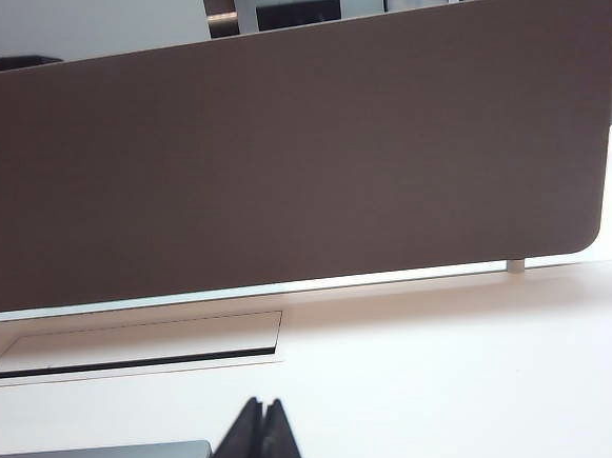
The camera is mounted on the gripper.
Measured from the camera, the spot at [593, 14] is 50 cm away.
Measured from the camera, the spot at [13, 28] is 182 cm away.
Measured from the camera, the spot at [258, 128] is 57 cm away.
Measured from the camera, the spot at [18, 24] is 182 cm away.
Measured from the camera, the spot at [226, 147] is 58 cm away.
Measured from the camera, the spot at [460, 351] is 51 cm away.
